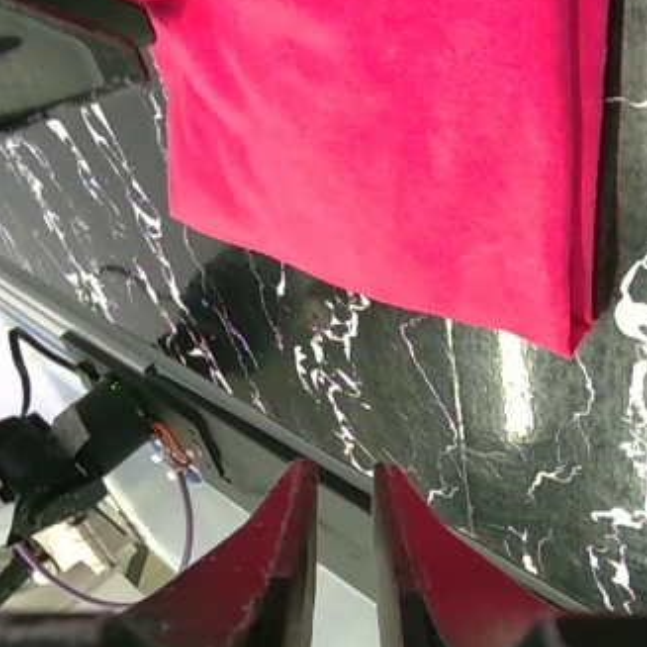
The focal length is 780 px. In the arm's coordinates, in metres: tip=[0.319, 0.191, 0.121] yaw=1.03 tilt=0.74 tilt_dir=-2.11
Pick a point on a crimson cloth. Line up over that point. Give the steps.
Crimson cloth: at (380, 58)
Spot straight below the gripper: (635, 201)
Error right in the picture: about -0.068 m
Error up in the picture: about 0.024 m
Picture right, in the arm's axes = (cos(yaw), sin(yaw)) = (cos(1.03), sin(1.03)) = (0.515, 0.857)
Picture up, in the arm's axes = (-sin(yaw), cos(yaw)) = (-0.857, 0.515)
Move = error right * picture right + error up * picture up = -0.068 * (0.515, 0.857) + 0.024 * (-0.857, 0.515) = (-0.056, -0.046) m
New position = tip + move = (0.319, 0.191) + (-0.056, -0.046) = (0.263, 0.145) m
Distance to move = sqrt((-0.056)^2 + (-0.046)^2) = 0.072 m
Lined up before moving (within 0.02 m)? 0.072 >= 0.02, so no
